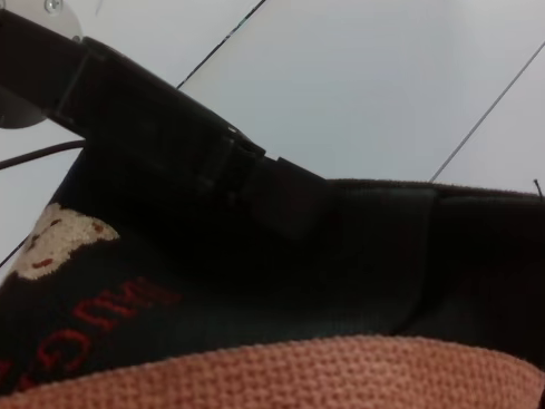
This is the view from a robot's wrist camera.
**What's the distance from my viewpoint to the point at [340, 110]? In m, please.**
0.742 m

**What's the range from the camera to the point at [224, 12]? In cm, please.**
89.9 cm

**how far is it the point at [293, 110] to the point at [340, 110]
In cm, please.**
5.7 cm

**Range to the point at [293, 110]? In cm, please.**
76.9 cm

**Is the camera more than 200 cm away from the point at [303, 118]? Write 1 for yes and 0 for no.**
0

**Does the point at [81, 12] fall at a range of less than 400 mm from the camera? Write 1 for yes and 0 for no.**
0

